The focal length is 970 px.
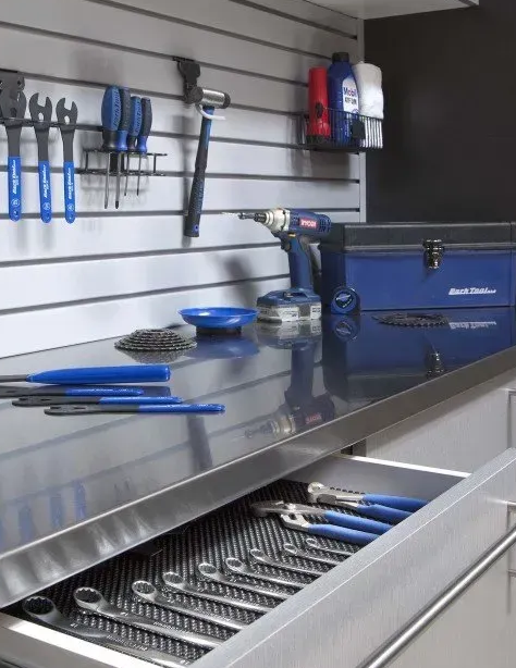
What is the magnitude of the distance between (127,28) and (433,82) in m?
1.04

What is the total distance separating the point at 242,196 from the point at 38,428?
1195 mm

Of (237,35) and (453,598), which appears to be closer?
(453,598)

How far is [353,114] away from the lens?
2385mm

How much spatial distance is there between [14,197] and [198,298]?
0.61 meters

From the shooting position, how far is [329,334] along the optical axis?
6.16 feet

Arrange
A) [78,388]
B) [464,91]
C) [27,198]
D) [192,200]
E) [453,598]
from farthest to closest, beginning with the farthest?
1. [464,91]
2. [192,200]
3. [27,198]
4. [78,388]
5. [453,598]

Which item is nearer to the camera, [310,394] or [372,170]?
[310,394]

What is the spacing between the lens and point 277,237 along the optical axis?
2255 millimetres

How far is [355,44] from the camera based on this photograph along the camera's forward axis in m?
2.63

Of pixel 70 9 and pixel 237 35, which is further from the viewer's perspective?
pixel 237 35

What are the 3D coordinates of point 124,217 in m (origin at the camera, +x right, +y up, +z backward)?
(-0.25, 0.22, -1.83)

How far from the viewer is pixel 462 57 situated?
8.28 feet

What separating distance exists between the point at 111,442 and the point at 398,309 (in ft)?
4.31

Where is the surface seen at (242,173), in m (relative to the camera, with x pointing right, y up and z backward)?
(-0.04, 0.36, -2.18)

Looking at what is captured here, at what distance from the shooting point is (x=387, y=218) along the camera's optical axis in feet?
8.83

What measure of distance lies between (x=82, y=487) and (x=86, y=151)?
984 millimetres

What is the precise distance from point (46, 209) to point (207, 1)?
0.71m

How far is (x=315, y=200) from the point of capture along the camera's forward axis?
2473 millimetres

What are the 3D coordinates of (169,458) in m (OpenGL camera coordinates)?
(-0.09, -0.12, -0.94)

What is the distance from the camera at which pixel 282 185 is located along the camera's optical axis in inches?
91.9

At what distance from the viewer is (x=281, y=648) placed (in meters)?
0.71

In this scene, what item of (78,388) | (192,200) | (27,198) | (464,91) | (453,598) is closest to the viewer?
(453,598)
